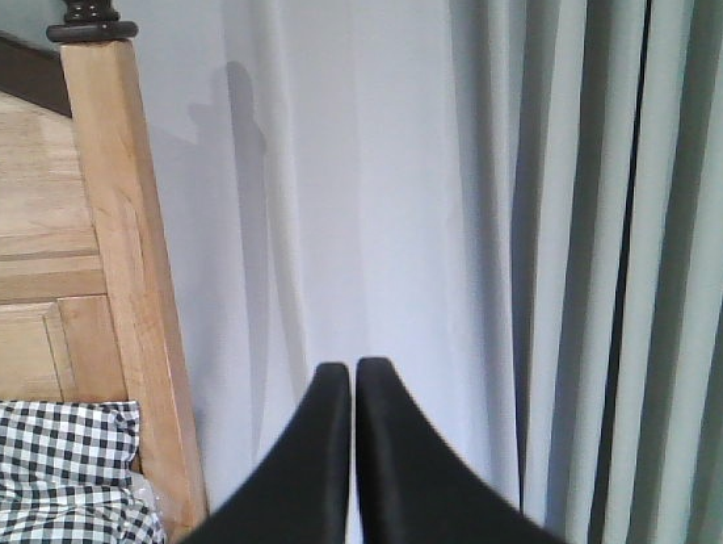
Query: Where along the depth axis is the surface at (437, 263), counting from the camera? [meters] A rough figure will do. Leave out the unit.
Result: 0.90
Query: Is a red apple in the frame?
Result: no
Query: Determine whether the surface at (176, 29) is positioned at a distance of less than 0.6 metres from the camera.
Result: no
